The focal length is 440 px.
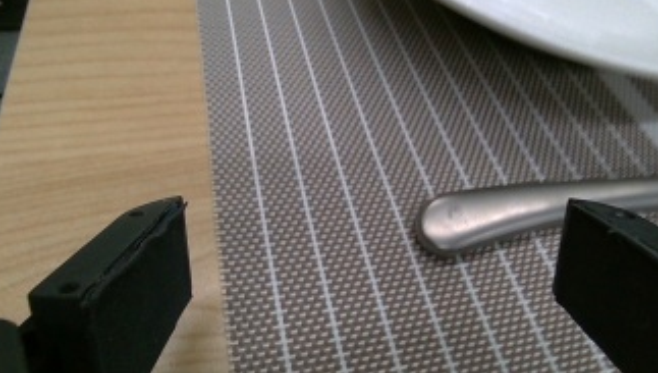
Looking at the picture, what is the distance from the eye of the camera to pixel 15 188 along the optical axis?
130 mm

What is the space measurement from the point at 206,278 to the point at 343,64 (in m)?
0.095

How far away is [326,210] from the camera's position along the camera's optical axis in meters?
0.132

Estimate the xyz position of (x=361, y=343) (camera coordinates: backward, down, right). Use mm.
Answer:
(-111, 40, 8)

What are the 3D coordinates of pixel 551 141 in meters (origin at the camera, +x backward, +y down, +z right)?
(-0.154, -0.016, 0.078)

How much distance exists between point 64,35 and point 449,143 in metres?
0.148

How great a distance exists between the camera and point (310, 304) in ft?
0.379

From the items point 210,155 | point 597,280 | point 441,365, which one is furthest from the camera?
point 210,155

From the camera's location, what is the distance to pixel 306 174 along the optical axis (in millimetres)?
139

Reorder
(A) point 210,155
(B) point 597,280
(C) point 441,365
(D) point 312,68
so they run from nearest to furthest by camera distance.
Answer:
(B) point 597,280
(C) point 441,365
(A) point 210,155
(D) point 312,68

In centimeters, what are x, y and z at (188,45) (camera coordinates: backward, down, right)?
(-17.0, -5.3, -5.4)

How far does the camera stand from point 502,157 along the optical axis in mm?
148

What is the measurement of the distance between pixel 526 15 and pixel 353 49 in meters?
0.063

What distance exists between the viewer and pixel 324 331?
0.112 meters

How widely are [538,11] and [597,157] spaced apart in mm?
70

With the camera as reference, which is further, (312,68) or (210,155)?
(312,68)

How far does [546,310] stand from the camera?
118mm

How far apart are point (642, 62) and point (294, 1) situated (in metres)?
0.130

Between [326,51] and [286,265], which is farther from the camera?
[326,51]

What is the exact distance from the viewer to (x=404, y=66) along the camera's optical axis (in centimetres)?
17.0

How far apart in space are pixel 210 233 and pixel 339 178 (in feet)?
0.138

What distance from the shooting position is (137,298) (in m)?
0.071

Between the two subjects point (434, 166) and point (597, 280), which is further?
point (434, 166)
